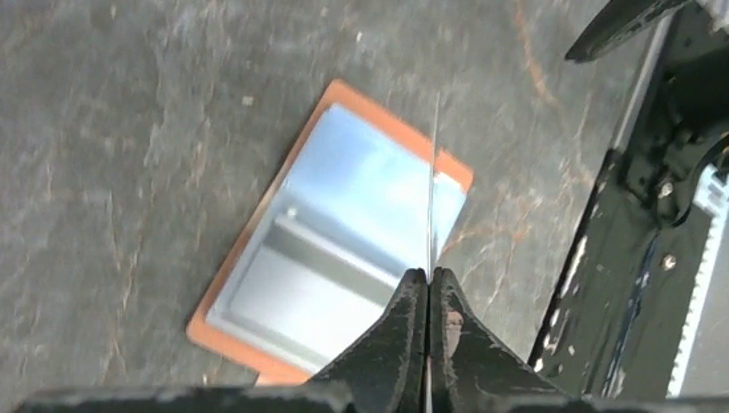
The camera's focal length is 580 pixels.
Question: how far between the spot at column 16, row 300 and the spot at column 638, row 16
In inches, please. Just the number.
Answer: 10.6

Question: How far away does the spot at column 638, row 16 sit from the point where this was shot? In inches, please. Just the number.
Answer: 6.4

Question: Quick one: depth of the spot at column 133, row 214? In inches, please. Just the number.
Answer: 11.3

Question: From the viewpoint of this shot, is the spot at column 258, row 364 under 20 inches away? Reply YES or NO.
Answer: YES.

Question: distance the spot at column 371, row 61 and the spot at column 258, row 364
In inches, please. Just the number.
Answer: 7.2

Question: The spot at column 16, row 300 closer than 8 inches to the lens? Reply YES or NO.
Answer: NO.

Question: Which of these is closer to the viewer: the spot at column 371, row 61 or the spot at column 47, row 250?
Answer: spot at column 47, row 250

